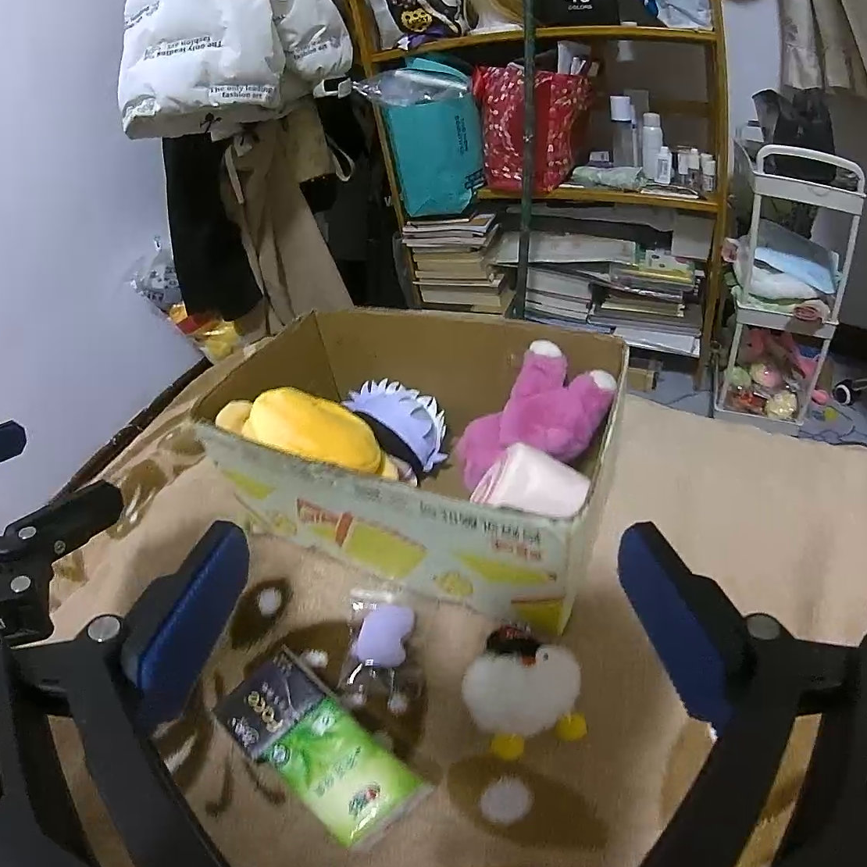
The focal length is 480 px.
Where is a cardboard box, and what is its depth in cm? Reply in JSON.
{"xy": [507, 563], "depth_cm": 21.5}
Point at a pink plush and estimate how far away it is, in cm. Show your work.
Pixel: (551, 415)
Opposite edges: (505, 405), (573, 459)
Size in pixels = sqrt((573 - 505)^2 + (459 - 405)^2) = 87 px
Physical size ≈ 5.3 cm
Distance = focal length * physical size / size in pixels = 480 * 5.3 / 87 = 29.2 cm
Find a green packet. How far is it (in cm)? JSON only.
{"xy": [290, 726], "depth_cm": 20.6}
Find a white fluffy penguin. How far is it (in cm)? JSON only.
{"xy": [520, 690], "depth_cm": 19.6}
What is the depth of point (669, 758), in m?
0.175
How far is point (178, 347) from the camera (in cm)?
122.4
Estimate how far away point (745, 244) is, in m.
0.698
